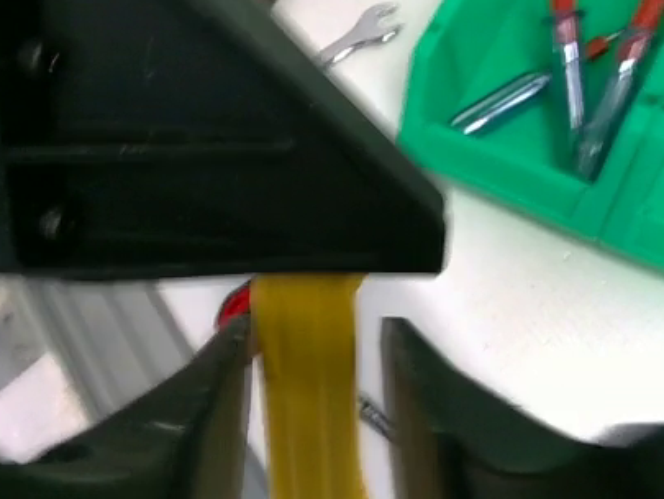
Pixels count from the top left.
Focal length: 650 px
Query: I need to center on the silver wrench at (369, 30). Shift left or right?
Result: right
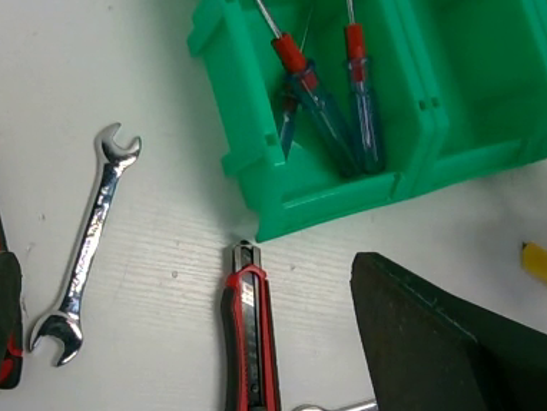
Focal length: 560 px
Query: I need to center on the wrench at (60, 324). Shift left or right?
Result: left
